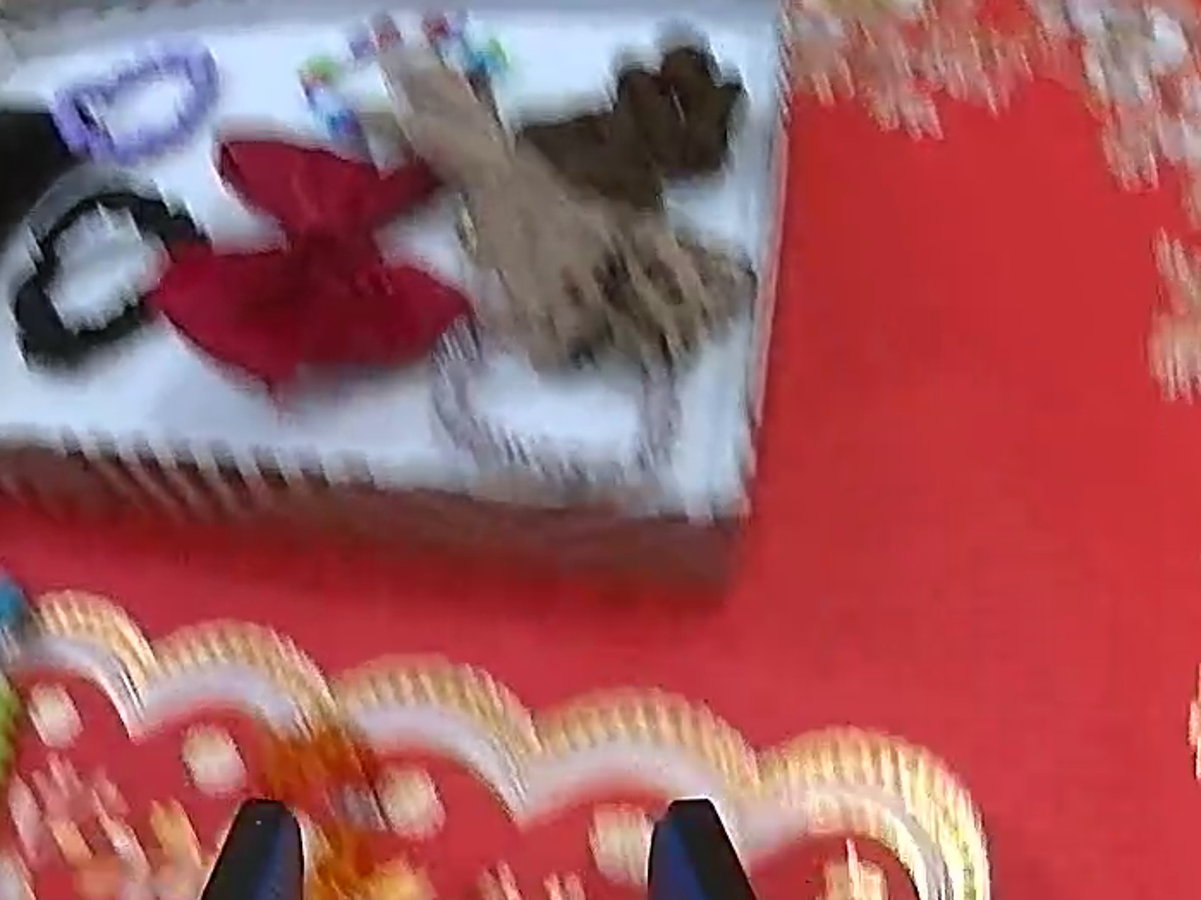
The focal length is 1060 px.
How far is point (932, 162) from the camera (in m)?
0.277
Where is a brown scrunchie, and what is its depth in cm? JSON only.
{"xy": [664, 131], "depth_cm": 26.8}
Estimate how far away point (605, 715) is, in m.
0.213
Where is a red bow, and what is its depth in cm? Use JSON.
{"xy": [310, 301], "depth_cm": 25.3}
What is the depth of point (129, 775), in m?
0.225
